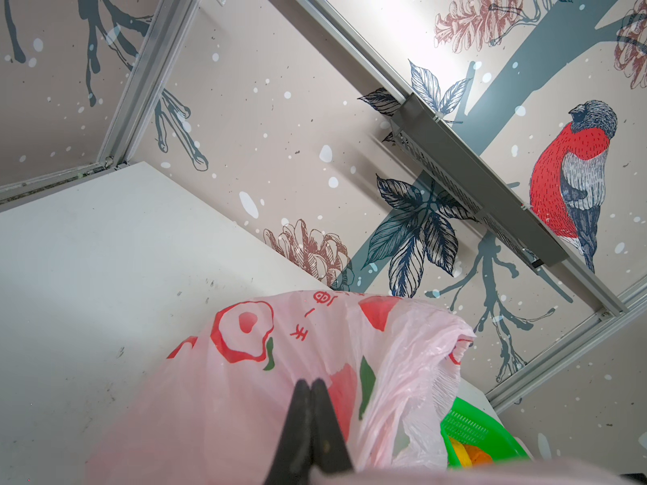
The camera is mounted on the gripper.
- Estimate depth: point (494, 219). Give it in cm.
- Approximately 50.1 centimeters
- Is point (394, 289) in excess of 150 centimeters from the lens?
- No
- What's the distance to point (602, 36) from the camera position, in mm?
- Approximately 549 millimeters
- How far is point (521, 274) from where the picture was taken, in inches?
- Approximately 29.7 inches
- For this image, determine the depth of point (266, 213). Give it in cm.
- Approximately 63.2 centimeters
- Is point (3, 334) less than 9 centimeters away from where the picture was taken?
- No
